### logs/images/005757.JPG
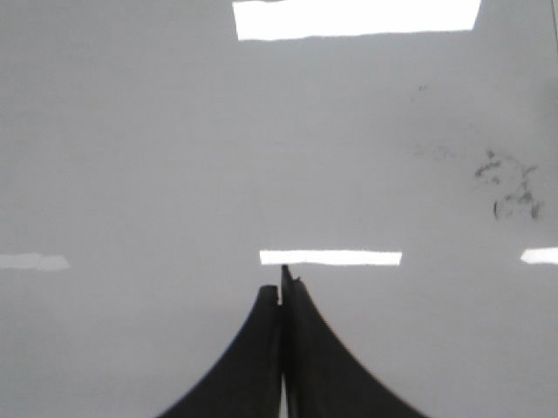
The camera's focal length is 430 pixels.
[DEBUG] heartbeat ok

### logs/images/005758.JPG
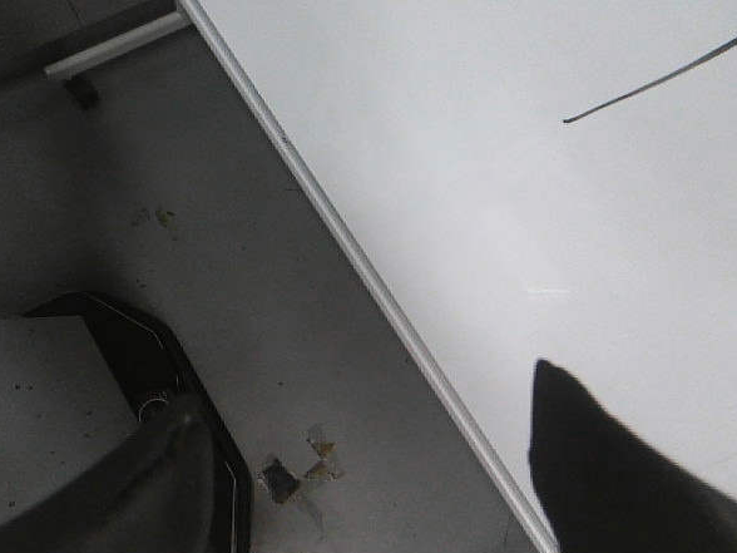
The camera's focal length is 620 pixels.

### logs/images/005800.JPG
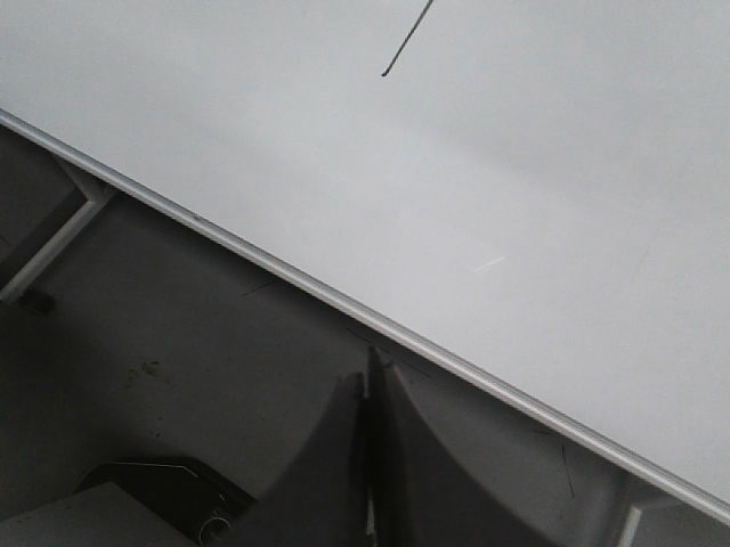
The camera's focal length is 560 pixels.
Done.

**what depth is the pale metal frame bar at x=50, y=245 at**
127.1 cm

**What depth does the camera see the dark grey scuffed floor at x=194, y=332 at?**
123.6 cm

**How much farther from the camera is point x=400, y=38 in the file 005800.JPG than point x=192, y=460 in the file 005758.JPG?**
27.8 cm

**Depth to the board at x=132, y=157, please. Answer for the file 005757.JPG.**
38.3 cm

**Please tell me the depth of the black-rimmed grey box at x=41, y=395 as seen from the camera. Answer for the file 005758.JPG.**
70.4 cm

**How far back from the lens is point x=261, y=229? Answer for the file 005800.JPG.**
50.7 cm

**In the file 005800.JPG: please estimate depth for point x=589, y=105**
34.4 cm

